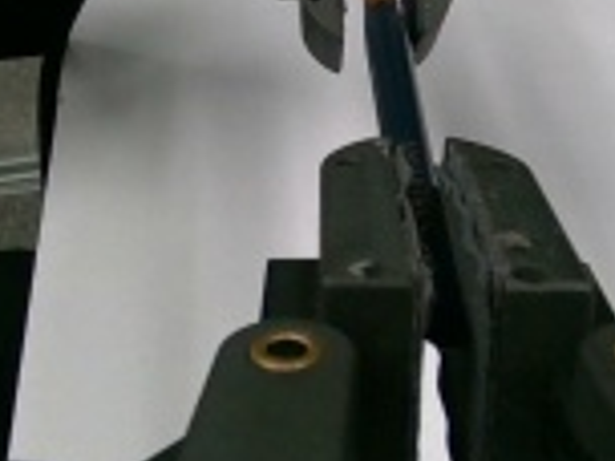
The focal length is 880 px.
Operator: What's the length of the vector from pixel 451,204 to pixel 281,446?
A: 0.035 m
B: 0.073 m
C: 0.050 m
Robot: C
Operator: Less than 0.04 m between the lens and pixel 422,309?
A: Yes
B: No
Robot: B
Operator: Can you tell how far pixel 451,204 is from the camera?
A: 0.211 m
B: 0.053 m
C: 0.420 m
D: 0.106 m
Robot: D
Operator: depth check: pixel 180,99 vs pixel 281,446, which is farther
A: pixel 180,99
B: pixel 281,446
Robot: A
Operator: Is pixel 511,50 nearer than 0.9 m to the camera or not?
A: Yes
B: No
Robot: A
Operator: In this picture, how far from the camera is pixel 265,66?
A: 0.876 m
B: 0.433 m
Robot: B
